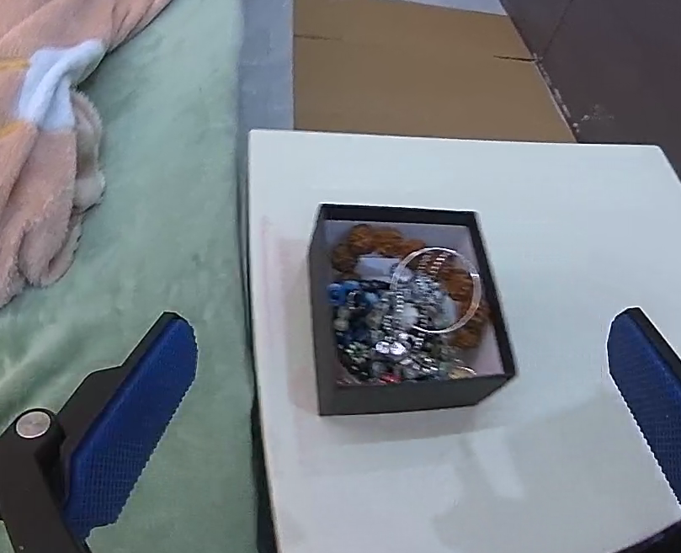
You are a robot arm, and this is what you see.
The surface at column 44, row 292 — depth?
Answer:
about 313 mm
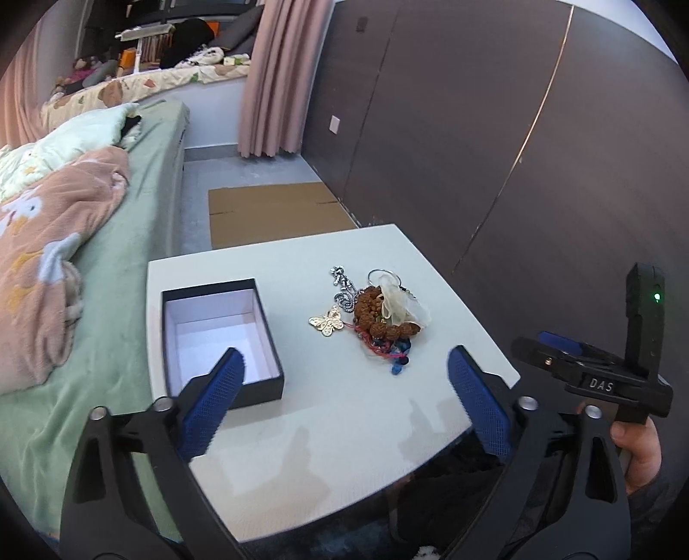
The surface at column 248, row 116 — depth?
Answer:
about 1300 mm
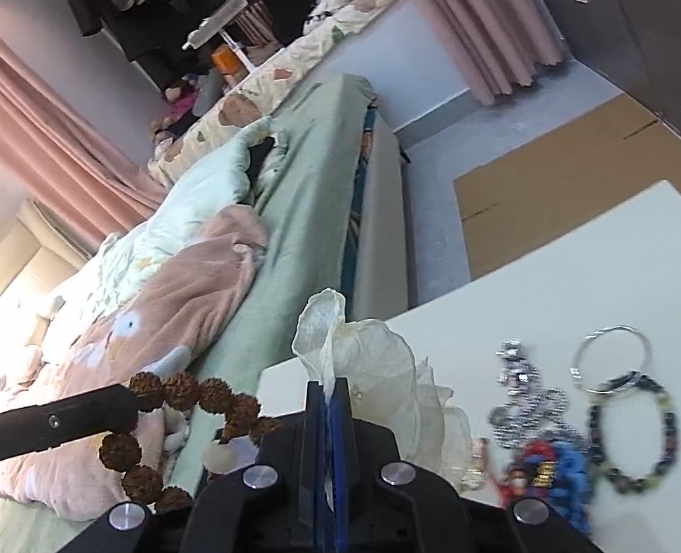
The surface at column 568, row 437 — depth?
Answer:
about 212 mm
